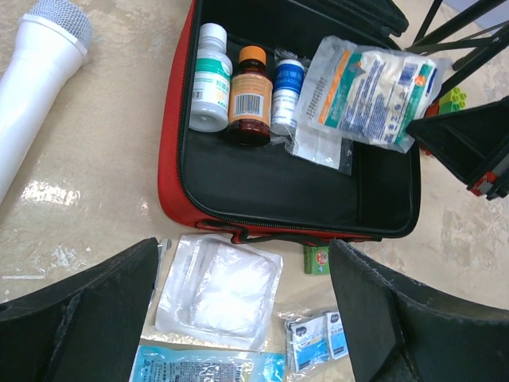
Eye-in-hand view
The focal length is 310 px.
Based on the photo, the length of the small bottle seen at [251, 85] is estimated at 100 millimeters.
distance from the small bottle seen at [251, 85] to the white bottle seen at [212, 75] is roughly 39 millimeters
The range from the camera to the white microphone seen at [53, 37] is 232 millimeters.
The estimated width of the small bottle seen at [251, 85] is 40 millimeters.
